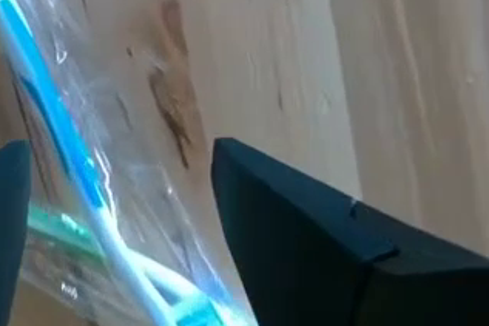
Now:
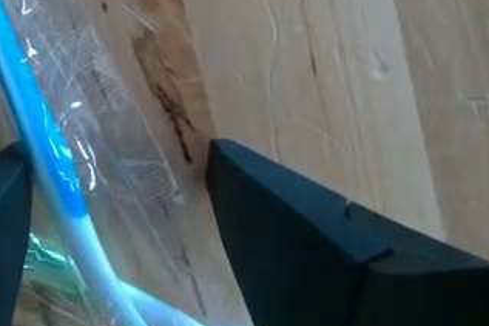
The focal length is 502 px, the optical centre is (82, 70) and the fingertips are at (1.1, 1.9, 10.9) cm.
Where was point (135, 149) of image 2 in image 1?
[143, 158]
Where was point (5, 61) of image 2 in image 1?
[45, 97]
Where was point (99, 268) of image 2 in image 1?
[115, 244]
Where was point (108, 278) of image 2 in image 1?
[125, 248]
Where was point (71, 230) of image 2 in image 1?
[93, 217]
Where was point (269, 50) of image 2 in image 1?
[248, 88]
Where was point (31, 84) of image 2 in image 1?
[64, 115]
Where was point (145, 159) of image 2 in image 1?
[151, 166]
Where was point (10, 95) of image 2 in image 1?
[49, 121]
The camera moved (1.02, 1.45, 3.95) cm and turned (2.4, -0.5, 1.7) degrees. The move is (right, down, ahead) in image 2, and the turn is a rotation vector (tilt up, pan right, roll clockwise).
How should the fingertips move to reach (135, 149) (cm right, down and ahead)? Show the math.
Same point in image 1: (143, 158)
Lens distortion: small
Corrected for the turn = (143, 158) rotated by (-2.4, 0.5, -1.7) degrees = (151, 178)
Parallax in y = 178 - 149 = 29 px
Pixels from centre = 178 - 70 = 108 px
Depth = (focal length * move down - pixels from centre * move ahead) / parallax = (502 * 1.45 - 108 * 3.95) / 29 = (727.9 - 426.6) / 29 = 301.3 / 29 = 10.4 cm
Right of the camera = (x - centre x) * depth / focal length = (135 - 82) * 10.4 / 502 = 1.1 cm
Down from the camera = (y - centre y) * depth / focal length = (149 - 70) * 10.4 / 502 = 1.6 cm
From the fingertips = (right, down, depth) - fingertips = (1.1, 1.6, 10.4) - (1.1, 1.9, 10.9) = (0.0, -0.3, -0.5) cm
Between the fingers? yes
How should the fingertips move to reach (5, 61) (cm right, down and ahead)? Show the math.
Same point in image 1: (45, 97)
Lens distortion: small
Corrected for the turn = (45, 97) rotated by (-2.4, 0.5, -1.7) degrees = (50, 119)
Parallax in y = 119 - 61 = 58 px
Pixels from centre = 119 - 70 = 49 px
Depth = (focal length * move down - pixels from centre * move ahead) / parallax = (502 * 1.45 - 49 * 3.95) / 58 = (727.9 - 193.55) / 58 = 534.35 / 58 = 9.2 cm
Right of the camera = (x - centre x) * depth / focal length = (5 - 82) * 9.2 / 502 = -1.4 cm
Down from the camera = (y - centre y) * depth / focal length = (61 - 70) * 9.2 / 502 = -0.2 cm
From the fingertips = (right, down, depth) - fingertips = (-1.4, -0.2, 9.2) - (1.1, 1.9, 10.9) = (-2.5, -2.1, -1.7) cm
Between the fingers? no
